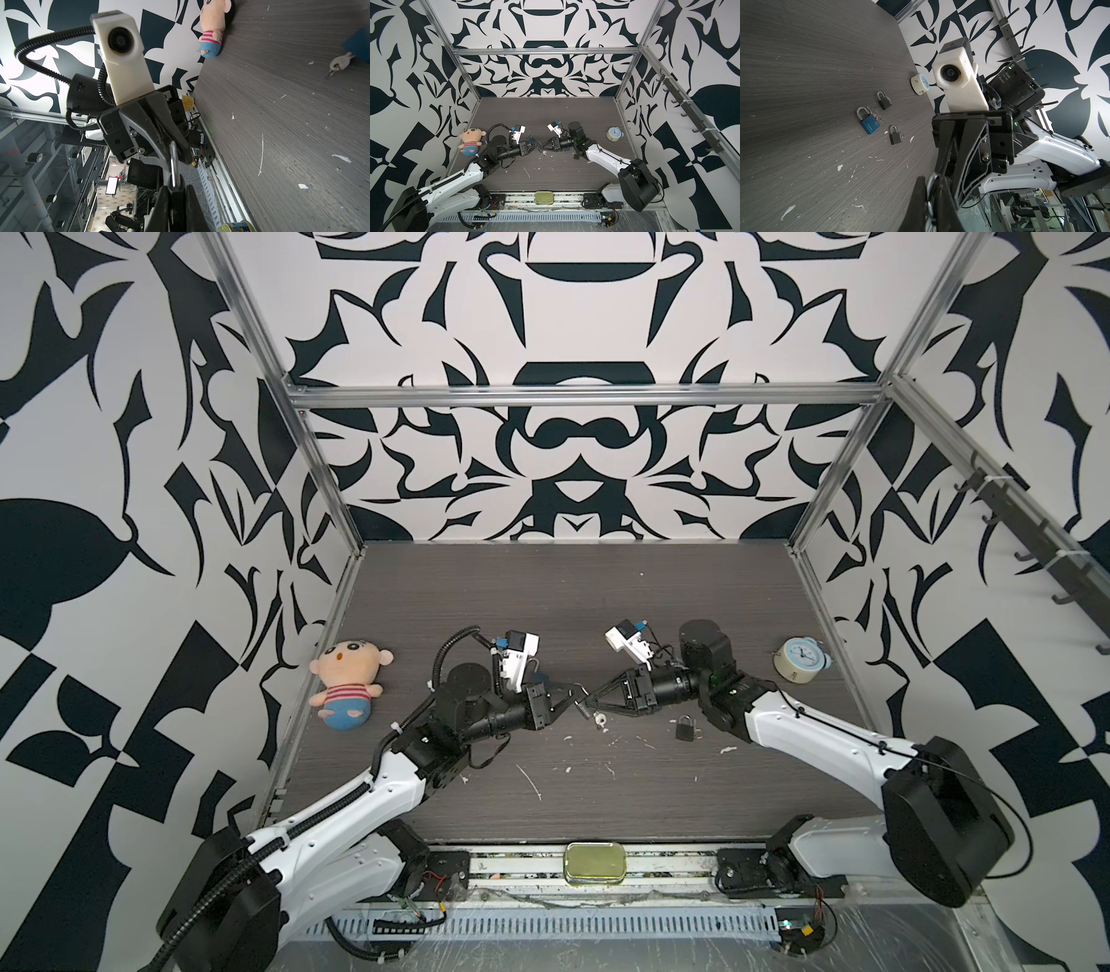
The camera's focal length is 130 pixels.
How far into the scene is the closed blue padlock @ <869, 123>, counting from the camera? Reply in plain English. Close to 12.1 inches.
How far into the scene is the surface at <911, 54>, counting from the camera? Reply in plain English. Close to 30.3 inches.
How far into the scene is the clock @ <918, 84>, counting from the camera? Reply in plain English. Close to 22.1 inches.
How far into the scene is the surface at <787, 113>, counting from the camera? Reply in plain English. Close to 8.0 inches.
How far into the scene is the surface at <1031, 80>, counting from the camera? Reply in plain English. Close to 7.0 inches.
